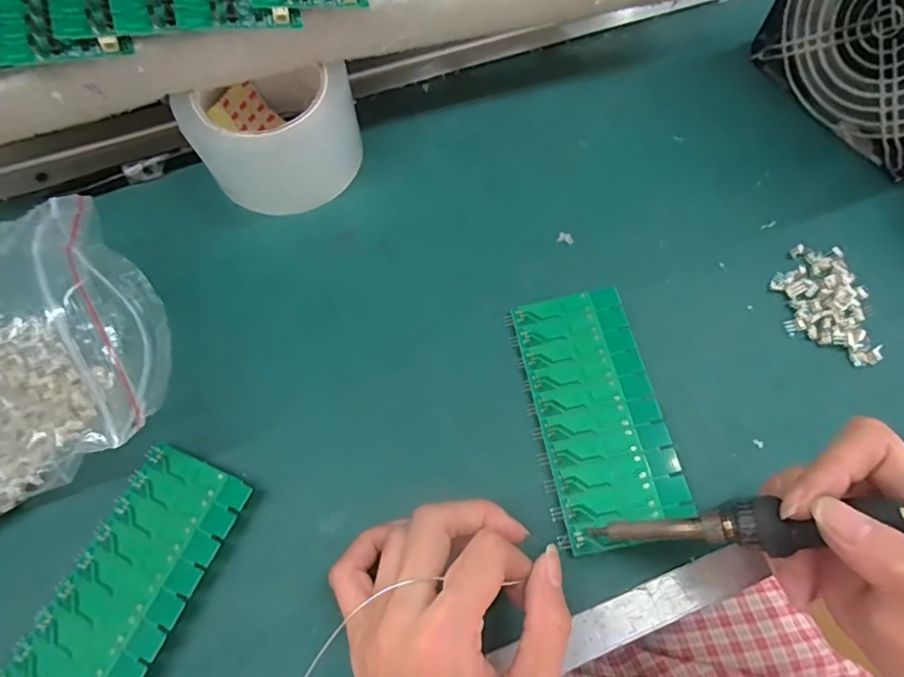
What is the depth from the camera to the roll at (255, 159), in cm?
33.3
